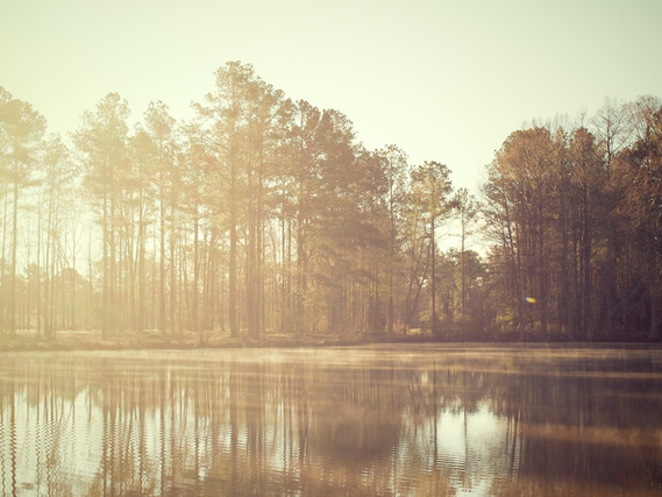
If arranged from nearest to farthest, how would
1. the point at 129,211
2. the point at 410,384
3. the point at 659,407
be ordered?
the point at 659,407, the point at 410,384, the point at 129,211

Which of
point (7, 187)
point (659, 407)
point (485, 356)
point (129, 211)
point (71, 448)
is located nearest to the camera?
point (71, 448)

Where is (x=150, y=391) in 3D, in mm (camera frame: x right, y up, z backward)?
(-4850, -3849, -17272)

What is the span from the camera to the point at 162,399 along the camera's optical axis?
1560cm

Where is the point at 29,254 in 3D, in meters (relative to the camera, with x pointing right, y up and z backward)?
(-30.80, -0.59, -65.70)

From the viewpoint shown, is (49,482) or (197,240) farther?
(197,240)

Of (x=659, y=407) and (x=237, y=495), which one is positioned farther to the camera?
(x=659, y=407)

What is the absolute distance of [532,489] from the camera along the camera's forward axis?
7864 mm

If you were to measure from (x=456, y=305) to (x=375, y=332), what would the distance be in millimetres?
26205

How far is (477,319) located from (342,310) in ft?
42.0

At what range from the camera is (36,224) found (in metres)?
59.1

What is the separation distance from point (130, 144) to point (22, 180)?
27.7 feet

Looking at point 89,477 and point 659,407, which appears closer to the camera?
point 89,477

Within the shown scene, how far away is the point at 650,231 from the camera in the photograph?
4515 centimetres

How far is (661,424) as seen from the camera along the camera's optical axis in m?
12.5

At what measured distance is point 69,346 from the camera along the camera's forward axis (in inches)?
1524

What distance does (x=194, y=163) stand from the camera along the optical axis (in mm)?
44105

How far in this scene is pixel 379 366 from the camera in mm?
26897

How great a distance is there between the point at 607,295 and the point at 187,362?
33.3 m

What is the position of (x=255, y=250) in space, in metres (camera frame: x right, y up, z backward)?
(-5.93, -0.18, -50.34)

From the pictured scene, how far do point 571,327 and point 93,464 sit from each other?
46.2 m

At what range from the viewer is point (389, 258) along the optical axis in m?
60.1

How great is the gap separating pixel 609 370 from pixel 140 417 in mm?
18032
